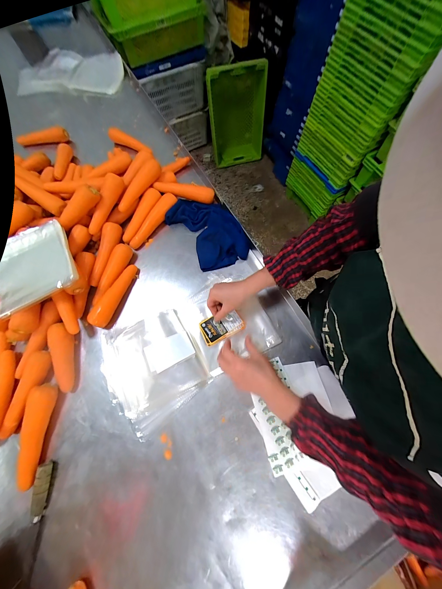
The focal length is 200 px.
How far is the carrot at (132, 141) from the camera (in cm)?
75.8
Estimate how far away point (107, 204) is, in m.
0.572
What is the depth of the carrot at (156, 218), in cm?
63.2
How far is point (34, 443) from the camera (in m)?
0.439
